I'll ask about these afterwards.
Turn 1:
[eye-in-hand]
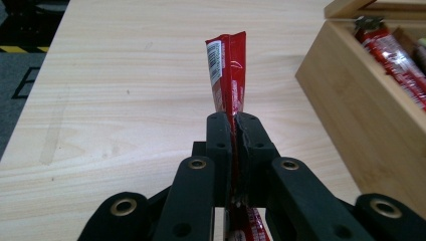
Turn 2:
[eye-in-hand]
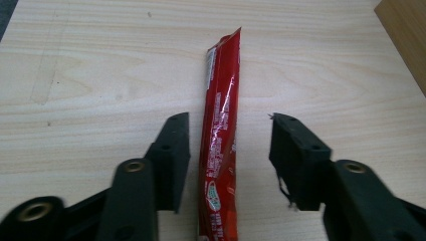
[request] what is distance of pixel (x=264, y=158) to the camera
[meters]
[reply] Pixel (x=264, y=158) sits about 0.123 metres away.
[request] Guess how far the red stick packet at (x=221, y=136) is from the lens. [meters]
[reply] About 0.111 metres from the camera.
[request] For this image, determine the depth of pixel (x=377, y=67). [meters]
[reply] Somewhere near 0.165 metres.
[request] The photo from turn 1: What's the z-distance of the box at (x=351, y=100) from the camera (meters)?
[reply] Close to 0.189 metres.
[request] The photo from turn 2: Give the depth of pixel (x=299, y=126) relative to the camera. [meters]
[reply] Roughly 0.088 metres.
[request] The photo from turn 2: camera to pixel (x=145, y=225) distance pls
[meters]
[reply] It's about 0.048 metres away.
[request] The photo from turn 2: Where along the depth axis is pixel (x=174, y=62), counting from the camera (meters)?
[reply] Roughly 0.145 metres from the viewpoint.
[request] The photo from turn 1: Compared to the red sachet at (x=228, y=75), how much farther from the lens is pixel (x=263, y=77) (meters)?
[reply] Pixel (x=263, y=77) is farther by 0.151 metres.
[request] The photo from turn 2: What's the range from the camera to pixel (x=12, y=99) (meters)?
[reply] Looks like 0.122 metres.
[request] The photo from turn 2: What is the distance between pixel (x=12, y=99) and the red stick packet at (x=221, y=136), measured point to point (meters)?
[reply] About 0.120 metres apart.
